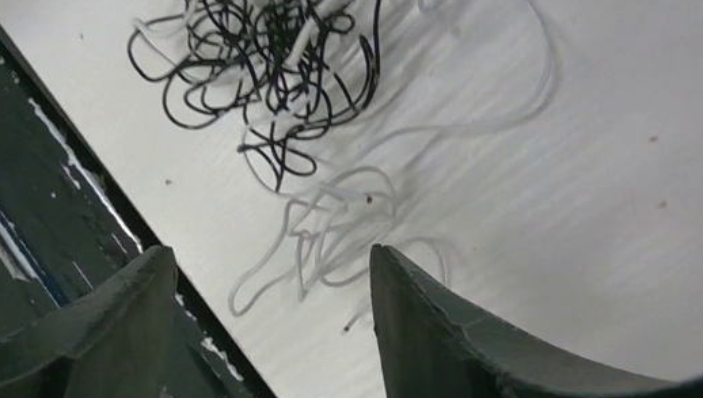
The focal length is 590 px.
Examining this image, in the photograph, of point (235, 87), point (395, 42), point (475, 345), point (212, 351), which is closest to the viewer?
point (475, 345)

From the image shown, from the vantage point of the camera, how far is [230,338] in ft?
0.835

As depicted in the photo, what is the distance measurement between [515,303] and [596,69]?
8.2 centimetres

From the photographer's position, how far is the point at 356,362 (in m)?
0.236

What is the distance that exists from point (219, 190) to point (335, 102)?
0.208ft

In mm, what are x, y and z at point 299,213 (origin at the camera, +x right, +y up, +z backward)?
(-22, -6, -234)

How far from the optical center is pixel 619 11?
0.191 m

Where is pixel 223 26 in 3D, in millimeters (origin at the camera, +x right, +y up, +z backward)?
(-51, 69, -228)

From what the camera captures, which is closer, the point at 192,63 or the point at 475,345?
the point at 475,345

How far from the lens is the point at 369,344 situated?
0.766 ft

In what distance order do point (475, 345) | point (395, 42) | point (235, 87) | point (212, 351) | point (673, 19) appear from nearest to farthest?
point (475, 345) < point (673, 19) < point (395, 42) < point (235, 87) < point (212, 351)

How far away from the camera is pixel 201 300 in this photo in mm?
255

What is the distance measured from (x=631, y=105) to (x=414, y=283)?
11.8 cm

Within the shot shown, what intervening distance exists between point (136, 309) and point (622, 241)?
15.9cm

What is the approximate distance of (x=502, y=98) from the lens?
20.5 cm

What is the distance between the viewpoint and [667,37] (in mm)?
188

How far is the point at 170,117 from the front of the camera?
0.806 feet

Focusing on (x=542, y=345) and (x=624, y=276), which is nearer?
(x=542, y=345)

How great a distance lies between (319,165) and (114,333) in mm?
145

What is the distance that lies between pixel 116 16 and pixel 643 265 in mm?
226

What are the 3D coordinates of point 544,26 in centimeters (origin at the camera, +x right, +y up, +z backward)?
(6.1, 5.6, -19.8)

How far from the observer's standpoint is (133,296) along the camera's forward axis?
101 millimetres

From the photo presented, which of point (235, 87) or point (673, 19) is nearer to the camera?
point (673, 19)
